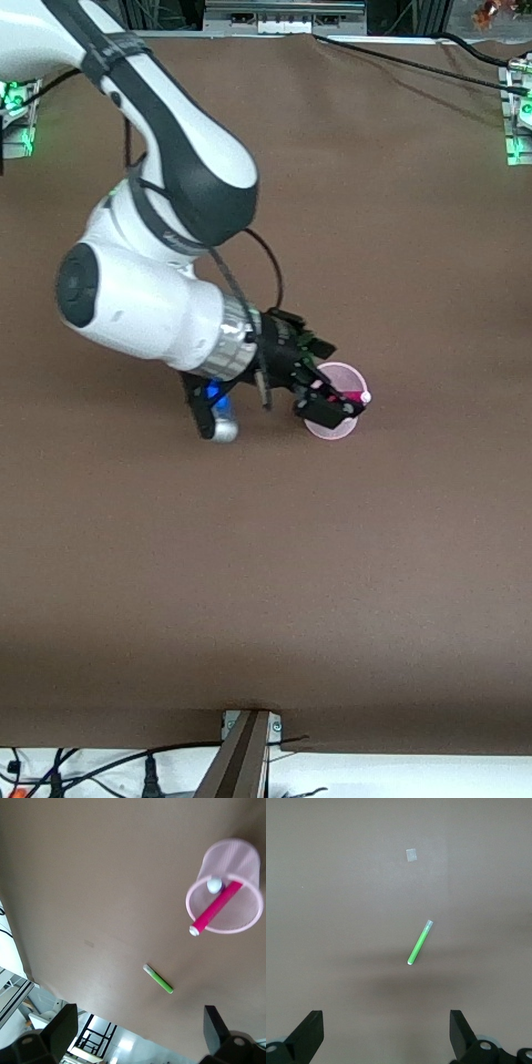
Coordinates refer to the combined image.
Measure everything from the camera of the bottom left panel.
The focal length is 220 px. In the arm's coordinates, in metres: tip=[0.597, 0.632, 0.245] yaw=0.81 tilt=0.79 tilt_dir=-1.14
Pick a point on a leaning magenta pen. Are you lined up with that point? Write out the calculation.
Leaning magenta pen: at (217, 908)
Spot straight below the gripper: (189, 895)
Gap right in the picture ~ 0.036 m
Gap up in the picture ~ -0.011 m
Picture right, in the arm's axes = (cos(yaw), sin(yaw)) = (cos(0.81), sin(0.81)) = (0.689, 0.724)
Picture up, in the arm's axes = (-sin(yaw), cos(yaw)) = (-0.724, 0.689)
Move = gap right * picture right + gap up * picture up = 0.036 * (0.689, 0.724) + (-0.011) * (-0.724, 0.689) = (0.033, 0.018) m
Goal = tip + move = (0.597, 0.632) + (0.033, 0.018) = (0.630, 0.650) m
Length of the move = sqrt(0.033**2 + 0.018**2) = 0.038 m
Lined up (within 0.02 m)? 0.038 >= 0.02, so no
